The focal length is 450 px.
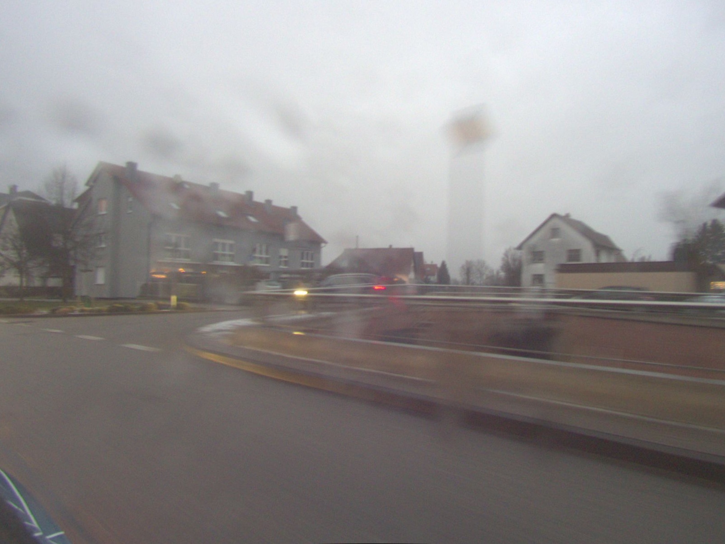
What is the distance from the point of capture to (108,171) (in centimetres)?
3765

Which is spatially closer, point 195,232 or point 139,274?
point 139,274

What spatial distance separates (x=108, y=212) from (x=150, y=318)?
24555mm

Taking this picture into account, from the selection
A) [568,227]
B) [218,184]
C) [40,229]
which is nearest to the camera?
[40,229]

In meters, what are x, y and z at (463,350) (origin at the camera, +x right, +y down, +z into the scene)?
(5.31, 4.01, 23.59)

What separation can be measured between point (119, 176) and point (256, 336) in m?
35.2

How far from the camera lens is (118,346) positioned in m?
9.72

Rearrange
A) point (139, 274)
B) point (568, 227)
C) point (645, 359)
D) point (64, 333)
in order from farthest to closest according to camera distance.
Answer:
point (568, 227)
point (139, 274)
point (645, 359)
point (64, 333)

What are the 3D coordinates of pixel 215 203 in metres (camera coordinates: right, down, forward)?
(-14.04, -6.35, 43.75)

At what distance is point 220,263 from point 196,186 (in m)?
9.39

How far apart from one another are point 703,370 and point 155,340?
48.9ft

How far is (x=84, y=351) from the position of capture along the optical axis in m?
9.26

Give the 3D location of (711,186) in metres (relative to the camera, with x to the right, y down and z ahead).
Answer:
(11.72, -2.79, 14.80)

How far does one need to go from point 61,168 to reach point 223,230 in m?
13.7

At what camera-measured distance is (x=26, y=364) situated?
314 inches

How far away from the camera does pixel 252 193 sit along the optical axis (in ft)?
160

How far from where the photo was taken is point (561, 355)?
54.5ft

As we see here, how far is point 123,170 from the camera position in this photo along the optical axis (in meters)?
39.2

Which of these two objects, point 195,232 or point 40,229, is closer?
point 40,229

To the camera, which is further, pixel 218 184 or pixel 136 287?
pixel 218 184

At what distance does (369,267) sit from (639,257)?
154 feet

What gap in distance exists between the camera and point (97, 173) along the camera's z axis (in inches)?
1520

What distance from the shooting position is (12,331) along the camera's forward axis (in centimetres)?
1366
